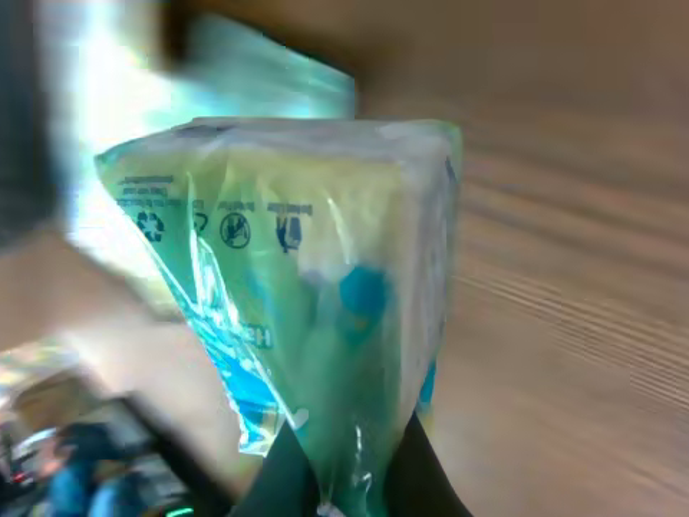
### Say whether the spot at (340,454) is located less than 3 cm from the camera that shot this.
No.

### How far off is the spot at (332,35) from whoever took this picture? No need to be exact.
17 cm.

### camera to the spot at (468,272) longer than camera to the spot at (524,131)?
Yes.

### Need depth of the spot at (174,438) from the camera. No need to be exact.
46 cm.

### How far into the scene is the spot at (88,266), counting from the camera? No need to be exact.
48 cm.

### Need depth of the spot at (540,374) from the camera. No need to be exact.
16 cm.

